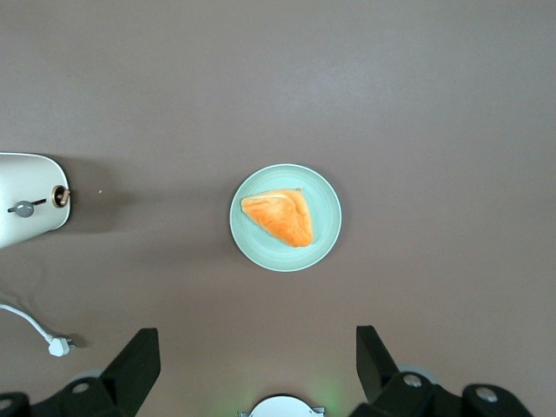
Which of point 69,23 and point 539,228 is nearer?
point 69,23

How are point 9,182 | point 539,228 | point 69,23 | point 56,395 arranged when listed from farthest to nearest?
point 539,228, point 69,23, point 9,182, point 56,395

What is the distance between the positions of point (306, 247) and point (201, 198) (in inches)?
8.31

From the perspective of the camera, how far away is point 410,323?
67.0cm

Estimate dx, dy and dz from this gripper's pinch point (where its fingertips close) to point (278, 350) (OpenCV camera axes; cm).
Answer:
(0.3, 23.6, 52.7)

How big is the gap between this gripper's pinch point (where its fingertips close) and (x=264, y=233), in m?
0.462

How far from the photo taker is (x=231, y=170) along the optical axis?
1.967 ft

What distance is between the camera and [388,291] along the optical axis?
0.654 meters

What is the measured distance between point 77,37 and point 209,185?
1.065ft

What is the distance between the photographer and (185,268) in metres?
0.642

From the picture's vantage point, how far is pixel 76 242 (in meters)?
0.630

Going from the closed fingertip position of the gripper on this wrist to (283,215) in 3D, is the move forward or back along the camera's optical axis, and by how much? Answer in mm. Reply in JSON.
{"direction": "forward", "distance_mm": 417}

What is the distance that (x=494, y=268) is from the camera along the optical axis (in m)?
0.644

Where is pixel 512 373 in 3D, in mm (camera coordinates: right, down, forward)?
(486, 345, 697)

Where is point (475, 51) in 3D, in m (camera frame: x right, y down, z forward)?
(0.325, -0.265, 0.556)

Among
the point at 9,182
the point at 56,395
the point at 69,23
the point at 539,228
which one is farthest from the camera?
the point at 539,228

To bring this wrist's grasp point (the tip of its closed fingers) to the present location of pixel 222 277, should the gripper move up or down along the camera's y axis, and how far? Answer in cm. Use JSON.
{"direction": "down", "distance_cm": 7.9}

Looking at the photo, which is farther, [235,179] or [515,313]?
[515,313]

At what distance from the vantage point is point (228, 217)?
61.9cm

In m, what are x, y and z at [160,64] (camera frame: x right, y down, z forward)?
(-0.205, -0.244, 0.560)

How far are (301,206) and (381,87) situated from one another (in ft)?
0.806

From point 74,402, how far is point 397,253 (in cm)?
61.4

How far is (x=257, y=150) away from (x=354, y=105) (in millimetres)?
184

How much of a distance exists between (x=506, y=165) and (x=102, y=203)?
2.421 feet

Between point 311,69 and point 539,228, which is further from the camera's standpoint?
point 539,228

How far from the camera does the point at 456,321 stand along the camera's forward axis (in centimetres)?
66.9

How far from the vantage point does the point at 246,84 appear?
0.567 meters
